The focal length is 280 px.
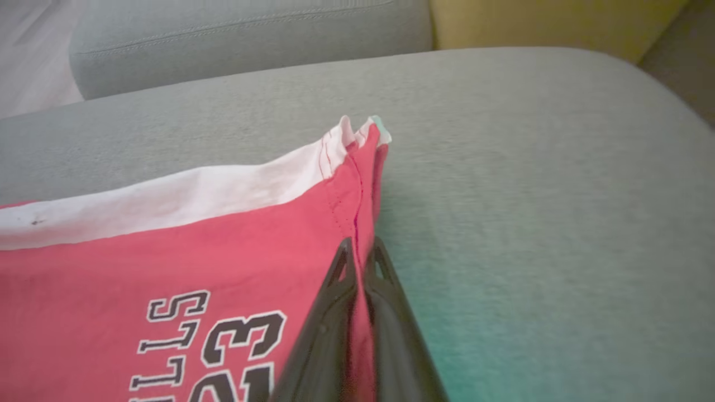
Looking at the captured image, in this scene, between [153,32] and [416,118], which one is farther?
[153,32]

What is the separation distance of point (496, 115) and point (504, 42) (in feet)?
0.83

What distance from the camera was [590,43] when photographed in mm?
351

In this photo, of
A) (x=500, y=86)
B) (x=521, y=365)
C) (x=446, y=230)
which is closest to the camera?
(x=521, y=365)

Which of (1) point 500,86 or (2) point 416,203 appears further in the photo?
(1) point 500,86

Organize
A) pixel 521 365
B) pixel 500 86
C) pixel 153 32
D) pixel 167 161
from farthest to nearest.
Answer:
pixel 153 32, pixel 500 86, pixel 167 161, pixel 521 365

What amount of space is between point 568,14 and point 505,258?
37.4 cm

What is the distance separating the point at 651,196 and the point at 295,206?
0.692ft

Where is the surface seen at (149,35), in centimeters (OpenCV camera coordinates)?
(-28.6, -25.9, 36.3)

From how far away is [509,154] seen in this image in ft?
0.57

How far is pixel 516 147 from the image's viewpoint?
6.98 inches

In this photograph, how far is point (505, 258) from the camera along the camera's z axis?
14.1 centimetres

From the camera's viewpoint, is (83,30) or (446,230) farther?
(83,30)

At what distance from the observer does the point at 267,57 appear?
38.3 cm

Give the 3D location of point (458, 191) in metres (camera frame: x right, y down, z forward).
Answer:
(0.059, -0.019, 0.162)

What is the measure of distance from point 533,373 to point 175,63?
514 millimetres

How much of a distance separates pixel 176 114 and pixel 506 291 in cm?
26.1

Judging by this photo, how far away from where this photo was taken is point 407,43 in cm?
39.9

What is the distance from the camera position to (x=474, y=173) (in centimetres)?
16.8

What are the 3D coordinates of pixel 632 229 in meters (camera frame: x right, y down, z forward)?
(0.153, 0.004, 0.148)

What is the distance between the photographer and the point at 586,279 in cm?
13.5

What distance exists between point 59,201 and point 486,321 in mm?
261

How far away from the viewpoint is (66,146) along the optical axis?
0.676ft
